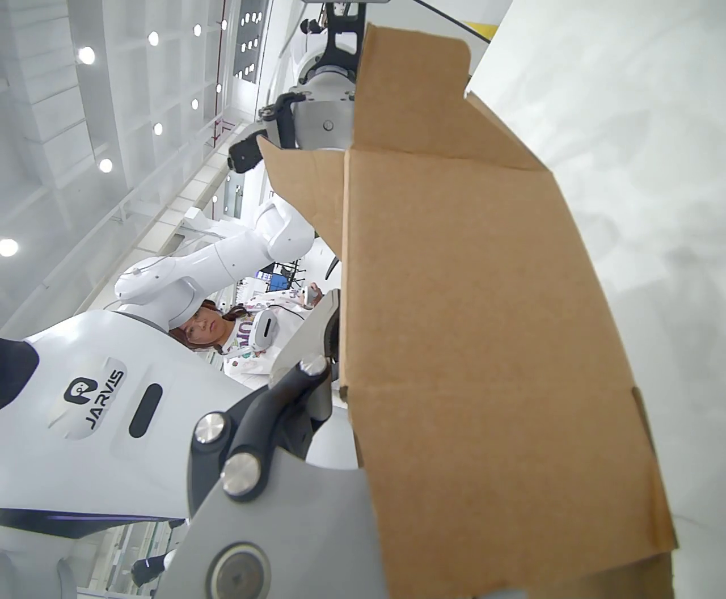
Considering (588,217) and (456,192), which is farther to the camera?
(588,217)

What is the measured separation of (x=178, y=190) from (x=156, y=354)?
262.58 inches

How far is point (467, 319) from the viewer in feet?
0.225

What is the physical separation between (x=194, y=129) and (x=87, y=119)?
93.40 inches

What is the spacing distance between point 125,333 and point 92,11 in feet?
18.213

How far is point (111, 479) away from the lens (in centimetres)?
28.8

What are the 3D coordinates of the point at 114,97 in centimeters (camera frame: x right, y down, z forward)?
(-366.1, -278.7, 379.8)

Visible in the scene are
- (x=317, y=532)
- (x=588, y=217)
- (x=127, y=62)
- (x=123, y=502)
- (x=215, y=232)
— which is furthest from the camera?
(x=215, y=232)

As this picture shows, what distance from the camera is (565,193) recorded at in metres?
0.271

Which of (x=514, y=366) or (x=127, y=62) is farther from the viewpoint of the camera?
(x=127, y=62)

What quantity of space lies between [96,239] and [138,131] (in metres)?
1.967

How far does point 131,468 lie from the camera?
305 mm

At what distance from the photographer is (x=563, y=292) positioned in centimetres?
7.4

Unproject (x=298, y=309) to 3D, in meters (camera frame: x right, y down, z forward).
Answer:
(-0.223, 0.106, 1.059)

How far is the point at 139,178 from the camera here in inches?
187.00

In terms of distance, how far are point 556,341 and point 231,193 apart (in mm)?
6927

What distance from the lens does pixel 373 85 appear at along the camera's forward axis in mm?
87

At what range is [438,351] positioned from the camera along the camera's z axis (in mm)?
65

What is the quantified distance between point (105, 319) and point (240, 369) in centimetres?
64.8

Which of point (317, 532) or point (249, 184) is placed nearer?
point (317, 532)

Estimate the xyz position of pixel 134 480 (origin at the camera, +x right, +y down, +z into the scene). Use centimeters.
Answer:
(-27.3, 24.7, 30.6)

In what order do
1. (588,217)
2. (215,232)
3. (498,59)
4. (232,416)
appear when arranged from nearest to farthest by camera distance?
1. (232,416)
2. (588,217)
3. (498,59)
4. (215,232)

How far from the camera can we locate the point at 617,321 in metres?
0.204
